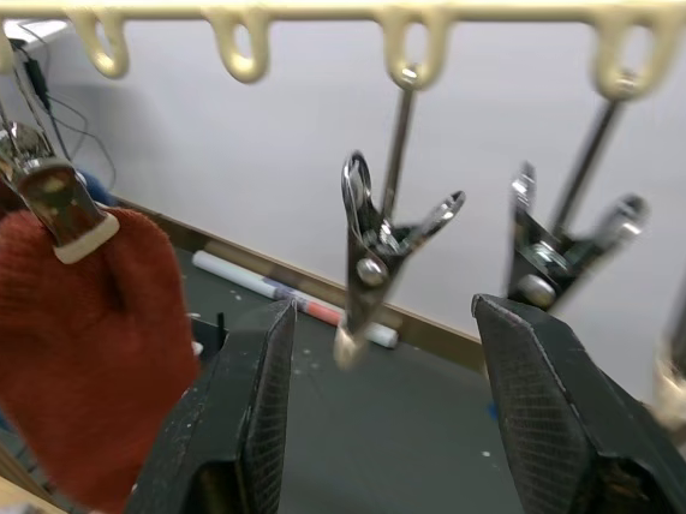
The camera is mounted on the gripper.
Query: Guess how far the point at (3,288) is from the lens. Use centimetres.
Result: I'd say 17.4 centimetres.
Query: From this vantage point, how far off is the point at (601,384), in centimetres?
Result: Somewhere near 6.8 centimetres.
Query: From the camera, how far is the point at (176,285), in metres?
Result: Estimated at 0.216 metres.
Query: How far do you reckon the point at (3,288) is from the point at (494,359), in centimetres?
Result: 17.6 centimetres or so.
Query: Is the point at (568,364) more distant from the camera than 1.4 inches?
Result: yep
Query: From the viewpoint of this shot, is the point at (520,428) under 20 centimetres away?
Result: yep
